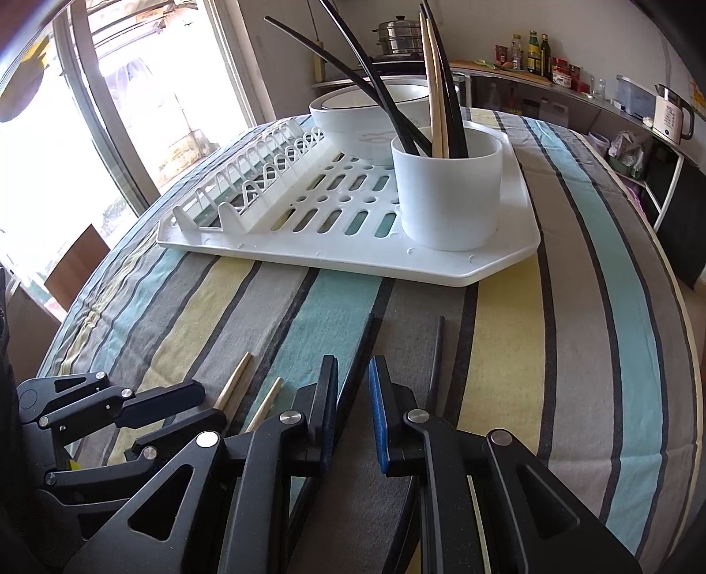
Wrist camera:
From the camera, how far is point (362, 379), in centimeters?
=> 13.2cm or so.
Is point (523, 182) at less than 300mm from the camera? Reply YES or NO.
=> YES
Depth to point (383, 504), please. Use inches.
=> Maybe 3.7in.
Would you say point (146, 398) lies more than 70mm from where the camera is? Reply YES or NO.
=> YES
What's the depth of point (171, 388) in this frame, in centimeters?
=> Roughly 12.3cm from the viewpoint.
